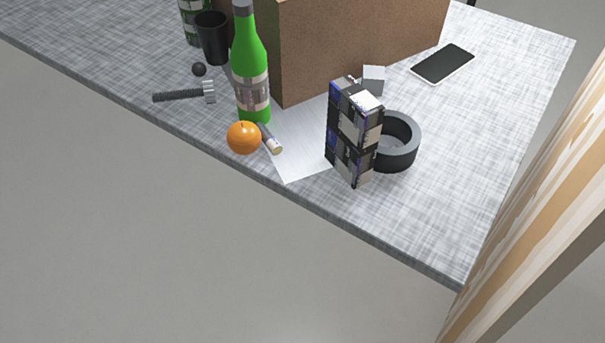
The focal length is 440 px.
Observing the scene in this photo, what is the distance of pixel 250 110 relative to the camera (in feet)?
2.523

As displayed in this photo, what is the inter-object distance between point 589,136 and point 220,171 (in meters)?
1.390

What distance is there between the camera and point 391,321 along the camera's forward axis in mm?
1403

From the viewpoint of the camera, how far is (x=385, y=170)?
72.8cm

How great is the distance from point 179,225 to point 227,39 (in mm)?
933

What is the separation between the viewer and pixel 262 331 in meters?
1.384

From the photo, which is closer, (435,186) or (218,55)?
(435,186)

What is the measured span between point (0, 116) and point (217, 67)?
1597 millimetres

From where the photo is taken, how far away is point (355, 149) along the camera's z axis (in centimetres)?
64.8

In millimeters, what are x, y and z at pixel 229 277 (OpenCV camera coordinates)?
(-249, 364, 1499)

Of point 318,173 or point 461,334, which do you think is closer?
point 318,173

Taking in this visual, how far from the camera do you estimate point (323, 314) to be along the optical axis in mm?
1418

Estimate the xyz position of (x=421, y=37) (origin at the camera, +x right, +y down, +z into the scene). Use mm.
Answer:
(249, -282, 913)

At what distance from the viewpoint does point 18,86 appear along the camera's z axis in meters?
2.119

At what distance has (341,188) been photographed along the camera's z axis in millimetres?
716

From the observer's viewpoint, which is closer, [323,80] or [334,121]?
[334,121]

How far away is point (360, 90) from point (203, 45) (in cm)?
40.4
